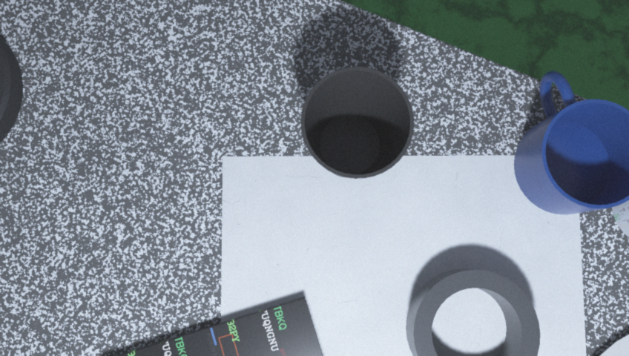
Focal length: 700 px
Let me know the depth of the mug located at x=575, y=153.

Around 64.7 cm

Work out how far the cup located at x=357, y=122 is from the camera's viewpoint.

Around 64.9 cm

At what distance from the camera does the spot at x=367, y=132 appear?

Around 64.8 cm

Out of the spot at x=625, y=58 and the spot at x=586, y=107, which one is the farther away?

The spot at x=625, y=58

How far are the mug located at x=575, y=153 and the cup located at x=357, y=122 from each other?

Around 20.4 cm

Give me the depth of the spot at x=230, y=338.

Around 61.5 cm

